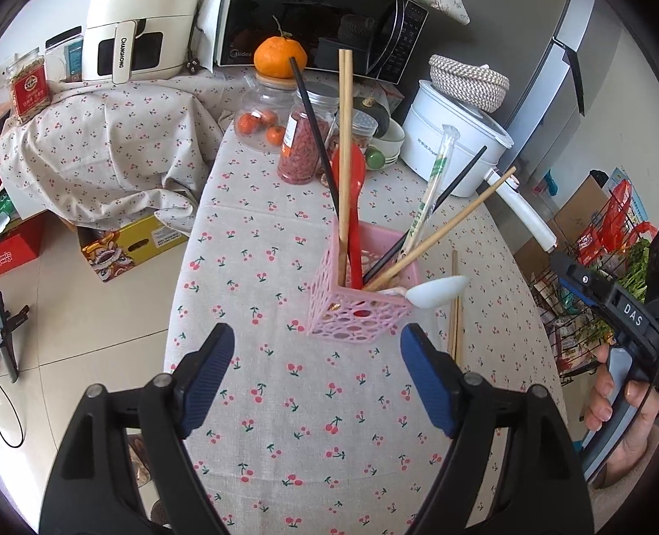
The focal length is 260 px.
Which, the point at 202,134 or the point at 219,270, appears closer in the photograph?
the point at 219,270

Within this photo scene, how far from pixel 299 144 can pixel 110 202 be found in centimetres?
41.7

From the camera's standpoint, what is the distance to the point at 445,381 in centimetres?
7.4

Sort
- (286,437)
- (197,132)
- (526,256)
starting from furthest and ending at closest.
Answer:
(526,256)
(197,132)
(286,437)

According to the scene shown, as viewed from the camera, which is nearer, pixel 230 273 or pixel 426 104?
pixel 230 273

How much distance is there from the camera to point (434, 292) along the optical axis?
150 millimetres

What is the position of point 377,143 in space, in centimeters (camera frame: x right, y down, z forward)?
(7.9, -19.9, 37.8)

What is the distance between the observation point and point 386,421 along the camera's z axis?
0.220 m

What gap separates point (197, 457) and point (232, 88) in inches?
22.16

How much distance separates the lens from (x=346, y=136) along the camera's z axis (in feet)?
0.490

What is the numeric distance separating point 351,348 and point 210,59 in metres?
0.536

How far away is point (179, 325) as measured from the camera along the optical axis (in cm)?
21.4

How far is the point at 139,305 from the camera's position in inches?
18.87

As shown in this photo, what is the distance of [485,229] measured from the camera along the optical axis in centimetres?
47.5

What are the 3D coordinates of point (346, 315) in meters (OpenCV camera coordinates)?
(0.014, 0.039, 0.208)

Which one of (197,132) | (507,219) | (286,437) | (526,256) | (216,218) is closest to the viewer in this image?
(286,437)

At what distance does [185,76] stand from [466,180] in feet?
1.968

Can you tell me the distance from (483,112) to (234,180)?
0.565 m

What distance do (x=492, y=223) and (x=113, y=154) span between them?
795 millimetres

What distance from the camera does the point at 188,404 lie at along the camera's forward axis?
0.205ft

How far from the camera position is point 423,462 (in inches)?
7.83

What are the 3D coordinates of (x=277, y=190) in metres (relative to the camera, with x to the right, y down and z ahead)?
(-0.073, -0.109, 0.351)

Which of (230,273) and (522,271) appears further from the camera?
(522,271)
